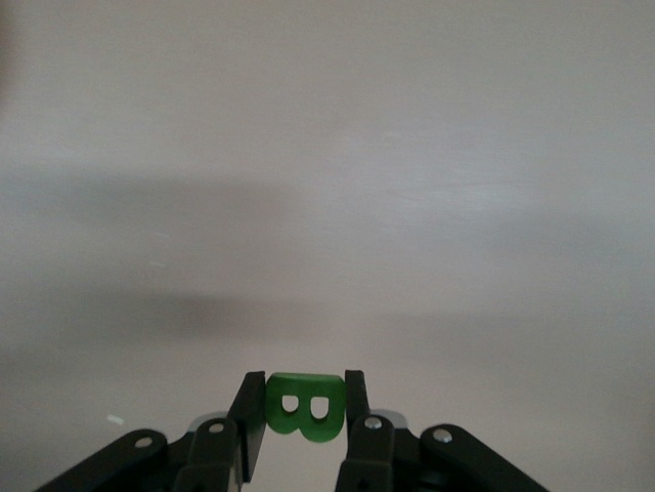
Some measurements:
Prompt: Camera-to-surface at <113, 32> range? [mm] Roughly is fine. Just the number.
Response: 246

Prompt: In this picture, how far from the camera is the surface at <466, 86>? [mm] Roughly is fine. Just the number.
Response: 272

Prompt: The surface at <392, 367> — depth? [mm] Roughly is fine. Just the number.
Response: 294

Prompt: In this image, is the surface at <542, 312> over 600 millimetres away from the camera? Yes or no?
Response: No

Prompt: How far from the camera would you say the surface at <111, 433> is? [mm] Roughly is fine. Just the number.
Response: 279

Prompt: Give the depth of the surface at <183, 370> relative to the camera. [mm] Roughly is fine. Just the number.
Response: 278

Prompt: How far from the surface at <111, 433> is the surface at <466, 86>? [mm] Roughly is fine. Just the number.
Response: 348

